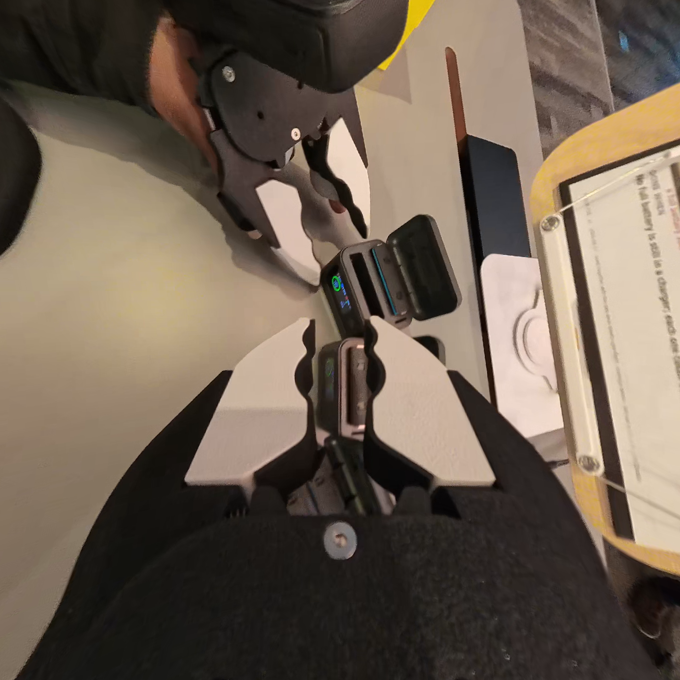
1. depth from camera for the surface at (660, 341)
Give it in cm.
20.4 cm
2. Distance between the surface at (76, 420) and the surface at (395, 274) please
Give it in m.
0.245 m
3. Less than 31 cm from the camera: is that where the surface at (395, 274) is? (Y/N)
Y
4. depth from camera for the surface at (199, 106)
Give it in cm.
15.9 cm
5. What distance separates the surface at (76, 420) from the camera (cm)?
18.3 cm
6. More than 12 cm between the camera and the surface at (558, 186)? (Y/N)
Y
